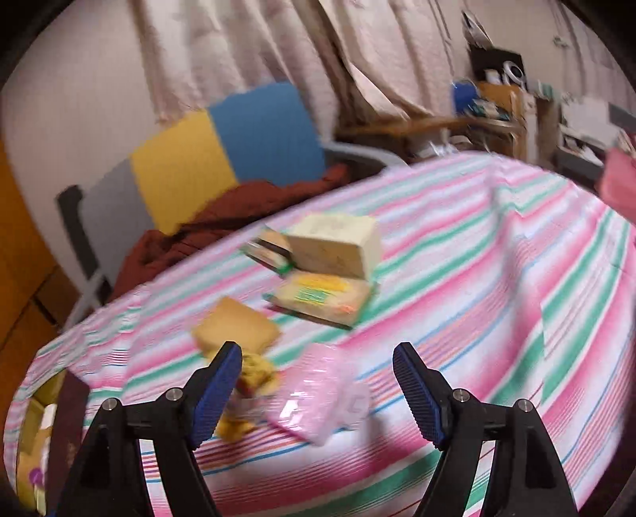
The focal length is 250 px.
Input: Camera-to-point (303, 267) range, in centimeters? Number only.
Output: 29.7
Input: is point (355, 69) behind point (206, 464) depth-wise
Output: Yes.
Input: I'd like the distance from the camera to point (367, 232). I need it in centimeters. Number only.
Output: 23.6
